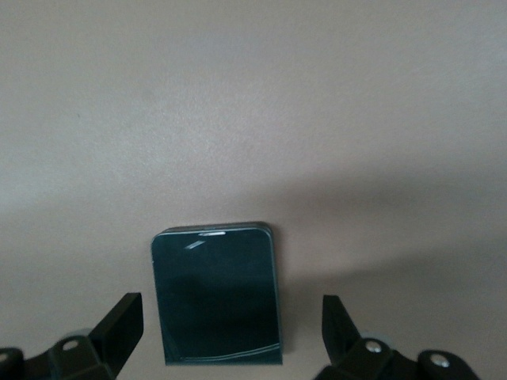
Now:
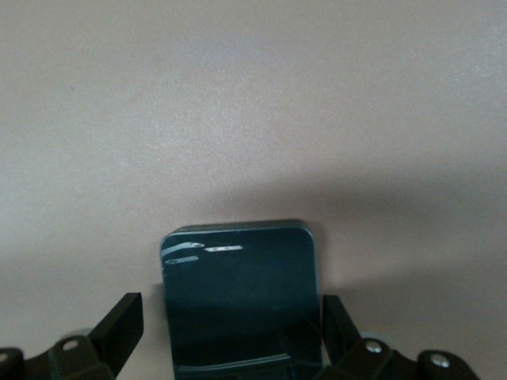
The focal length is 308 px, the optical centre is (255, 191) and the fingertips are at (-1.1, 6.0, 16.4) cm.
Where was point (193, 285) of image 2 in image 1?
[178, 276]
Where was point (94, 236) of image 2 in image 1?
[98, 235]
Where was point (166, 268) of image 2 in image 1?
[156, 261]
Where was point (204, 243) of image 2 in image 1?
[186, 242]
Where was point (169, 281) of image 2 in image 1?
[158, 273]
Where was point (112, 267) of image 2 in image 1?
[113, 261]
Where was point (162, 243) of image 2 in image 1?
[152, 241]
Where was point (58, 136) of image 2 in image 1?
[68, 154]
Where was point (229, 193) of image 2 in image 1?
[207, 200]
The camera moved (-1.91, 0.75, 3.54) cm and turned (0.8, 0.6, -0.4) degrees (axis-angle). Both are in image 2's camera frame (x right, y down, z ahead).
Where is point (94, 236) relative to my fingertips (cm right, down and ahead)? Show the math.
Match in image 1: (98, 235)
Lens distortion: small
Corrected for the turn = (98, 235) rotated by (-0.8, -0.6, 0.4) degrees = (93, 239)
Disparity in y = 239 - 236 = 3 px, too small to triangulate
Depth ≈ 16.6 cm
Right of the camera = (x - centre x) · depth / focal length = (94 - 255) · 16.6 / 308 = -8.7 cm
Down from the camera = (y - centre y) · depth / focal length = (236 - 191) · 16.6 / 308 = 2.4 cm
Offset = (right, down, depth) - fingertips = (-8.7, 2.4, 16.6) - (-1.1, 6.0, 16.4) = (-7.6, -3.6, 0.2) cm
Is that point where the fingertips would close? no
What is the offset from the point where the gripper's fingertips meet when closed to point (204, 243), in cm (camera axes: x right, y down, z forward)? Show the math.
Match in image 1: (186, 242)
Lens distortion: small
Corrected for the turn = (186, 242) rotated by (-0.8, -0.6, 0.4) degrees = (182, 246)
Disparity in x = 182 - 204 = -22 px
Pixels from centre = 182 - 255 = -73 px
Depth = (focal length · move right - pixels from centre · move ahead) / disparity = (308 · (-1.91) - (-73) · 3.54) / (-22) = (-588.28 - (-258.42)) / (-22) = -329.86 / (-22) = 15.0 cm
Right of the camera = (x - centre x) · depth / focal length = (204 - 255) · 15.0 / 308 = -2.5 cm
Down from the camera = (y - centre y) · depth / focal length = (243 - 191) · 15.0 / 308 = 2.5 cm
Offset = (right, down, depth) - fingertips = (-2.5, 2.5, 15.0) - (-1.1, 6.0, 16.4) = (-1.4, -3.5, -1.4) cm
Is that point where the fingertips would close? no
